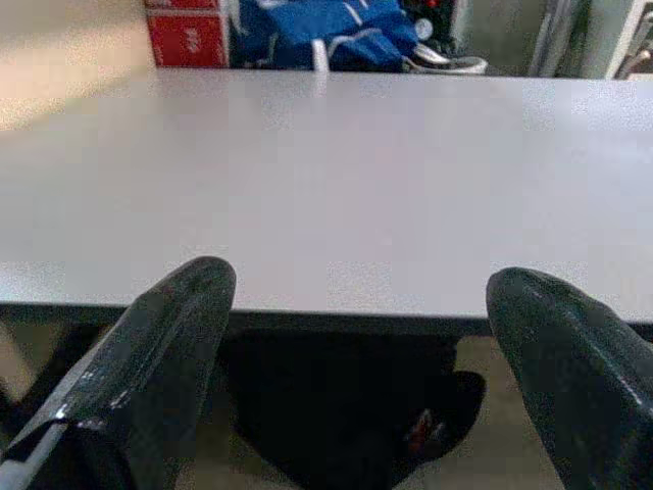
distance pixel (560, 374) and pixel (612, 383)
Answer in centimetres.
1.3 cm

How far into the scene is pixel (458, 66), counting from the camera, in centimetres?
91.1 cm

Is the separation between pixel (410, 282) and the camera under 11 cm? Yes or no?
no

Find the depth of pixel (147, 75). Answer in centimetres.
79.5 cm

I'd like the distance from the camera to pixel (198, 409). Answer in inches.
3.2 in

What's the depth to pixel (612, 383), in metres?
0.060 m

